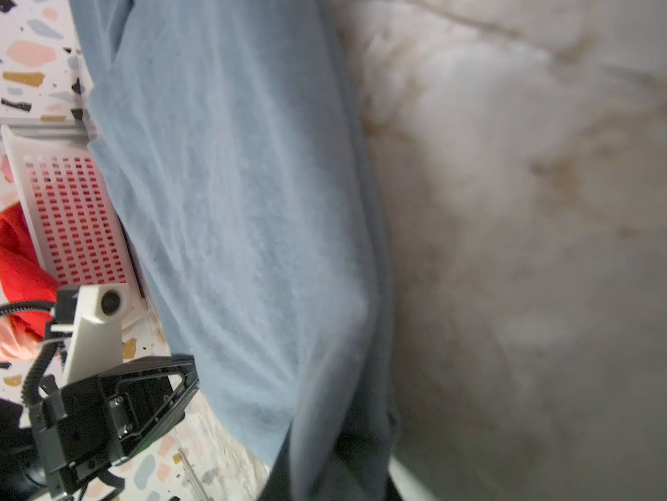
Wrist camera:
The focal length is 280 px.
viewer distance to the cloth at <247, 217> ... 7.6 centimetres
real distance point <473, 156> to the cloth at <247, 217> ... 5.5 centimetres
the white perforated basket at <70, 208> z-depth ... 42.8 centimetres
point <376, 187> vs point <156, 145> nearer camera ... Point <376, 187>
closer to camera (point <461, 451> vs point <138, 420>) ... Point <461, 451>
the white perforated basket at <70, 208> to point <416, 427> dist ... 56.4 centimetres
